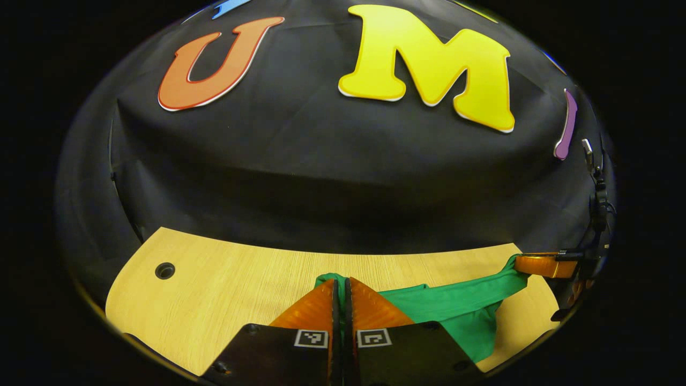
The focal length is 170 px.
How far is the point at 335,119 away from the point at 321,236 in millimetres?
236

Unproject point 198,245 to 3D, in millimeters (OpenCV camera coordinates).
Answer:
(-310, 122, 261)

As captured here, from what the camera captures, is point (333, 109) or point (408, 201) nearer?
point (333, 109)

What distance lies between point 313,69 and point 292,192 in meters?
0.22

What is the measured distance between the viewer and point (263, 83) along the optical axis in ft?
0.59

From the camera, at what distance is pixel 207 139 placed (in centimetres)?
20.7

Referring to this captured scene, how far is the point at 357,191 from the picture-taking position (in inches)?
10.50

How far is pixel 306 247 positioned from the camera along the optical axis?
33.7 centimetres

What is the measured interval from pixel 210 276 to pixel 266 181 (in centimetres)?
21.8

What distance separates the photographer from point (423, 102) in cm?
19.3

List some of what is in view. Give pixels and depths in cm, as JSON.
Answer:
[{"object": "green shirt", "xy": [455, 302], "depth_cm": 16.3}]

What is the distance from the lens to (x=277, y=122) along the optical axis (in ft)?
0.69

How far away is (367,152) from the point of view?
0.764 ft

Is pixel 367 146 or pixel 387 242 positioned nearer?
pixel 367 146

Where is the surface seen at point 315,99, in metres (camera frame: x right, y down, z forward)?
(-0.035, -0.146, 0.197)

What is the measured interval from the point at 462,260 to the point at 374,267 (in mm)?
212

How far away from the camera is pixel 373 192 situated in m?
0.27
